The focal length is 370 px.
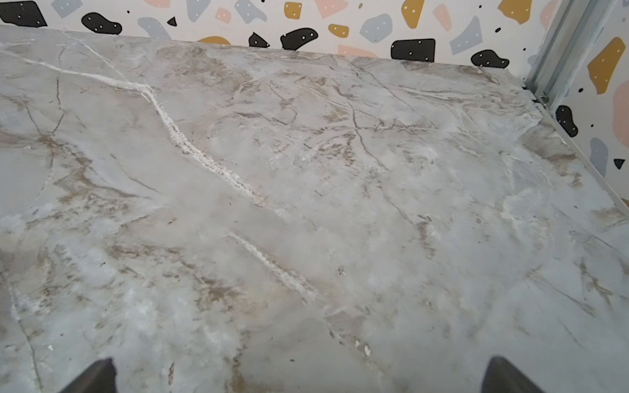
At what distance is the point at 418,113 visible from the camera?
0.373m

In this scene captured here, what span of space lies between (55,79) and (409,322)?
1.242ft

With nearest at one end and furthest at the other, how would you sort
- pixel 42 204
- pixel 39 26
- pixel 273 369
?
pixel 273 369 → pixel 42 204 → pixel 39 26

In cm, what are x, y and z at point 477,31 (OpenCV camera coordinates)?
(20.1, -19.3, 45.8)

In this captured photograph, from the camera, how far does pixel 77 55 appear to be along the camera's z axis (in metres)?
0.388

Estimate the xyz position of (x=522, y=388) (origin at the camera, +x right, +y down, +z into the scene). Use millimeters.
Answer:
(44, 38, 85)

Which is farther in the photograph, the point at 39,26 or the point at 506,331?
the point at 39,26

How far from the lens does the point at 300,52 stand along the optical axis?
443 mm

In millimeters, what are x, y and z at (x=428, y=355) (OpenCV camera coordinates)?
(59, 77, 205)

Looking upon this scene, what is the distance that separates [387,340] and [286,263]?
0.071 metres

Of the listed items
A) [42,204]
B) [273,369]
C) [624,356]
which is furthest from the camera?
[42,204]

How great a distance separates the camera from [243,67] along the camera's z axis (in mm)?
405

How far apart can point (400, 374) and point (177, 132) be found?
23.9 cm

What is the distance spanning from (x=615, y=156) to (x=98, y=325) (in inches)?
18.99

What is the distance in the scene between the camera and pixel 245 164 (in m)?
0.292

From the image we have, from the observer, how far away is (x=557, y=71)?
0.457 m

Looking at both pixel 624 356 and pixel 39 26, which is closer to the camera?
pixel 624 356

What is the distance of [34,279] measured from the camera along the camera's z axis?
208mm

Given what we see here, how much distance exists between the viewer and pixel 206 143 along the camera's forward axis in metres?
0.306

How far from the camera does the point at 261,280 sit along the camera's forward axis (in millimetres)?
224

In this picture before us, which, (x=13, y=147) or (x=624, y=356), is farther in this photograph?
(x=13, y=147)

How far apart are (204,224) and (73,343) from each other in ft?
0.303

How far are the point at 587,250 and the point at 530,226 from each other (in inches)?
1.44
